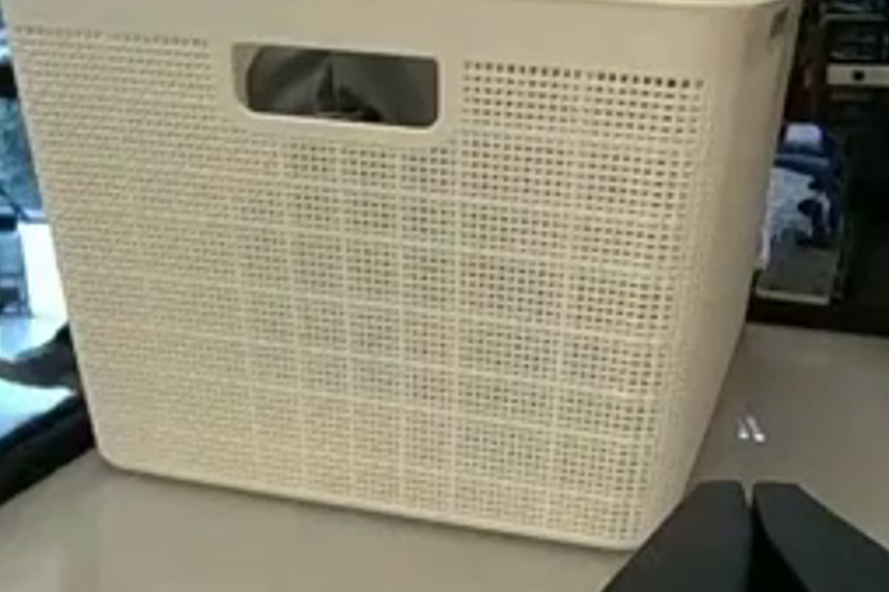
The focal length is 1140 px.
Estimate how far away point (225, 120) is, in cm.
43.2
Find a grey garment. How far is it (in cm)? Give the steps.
Position in the image: (302, 82)
Edges: (243, 77), (435, 93)
Apparent span = sqrt((435 - 243)^2 + (93 - 77)^2) = 193 px
Real span: about 7.6 cm
Depth = focal length * real span / apparent span = 1140 * 7.6 / 193 = 44.9 cm
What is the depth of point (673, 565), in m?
0.084
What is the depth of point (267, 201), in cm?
44.4
